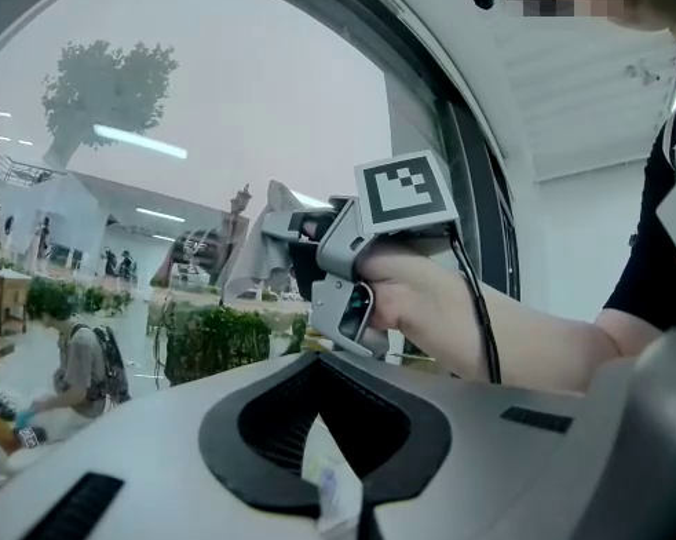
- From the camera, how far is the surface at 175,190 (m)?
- about 0.37 meters
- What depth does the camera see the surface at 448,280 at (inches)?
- about 6 inches
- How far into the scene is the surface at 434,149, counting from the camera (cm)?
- about 104 centimeters
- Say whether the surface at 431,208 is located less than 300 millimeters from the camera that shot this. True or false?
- true
